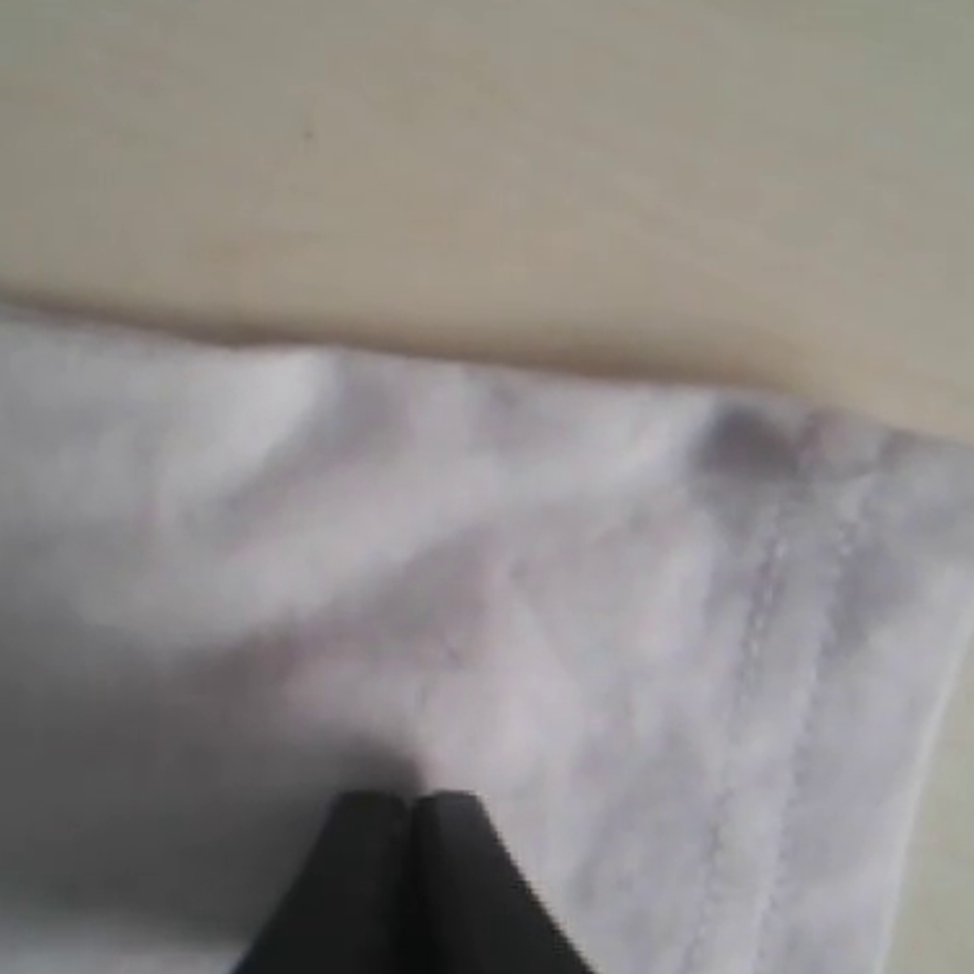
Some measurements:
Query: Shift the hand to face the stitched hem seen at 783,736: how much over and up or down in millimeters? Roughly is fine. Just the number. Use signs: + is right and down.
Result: (39, -8)
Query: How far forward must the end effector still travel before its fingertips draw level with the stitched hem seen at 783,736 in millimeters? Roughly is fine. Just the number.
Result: 11
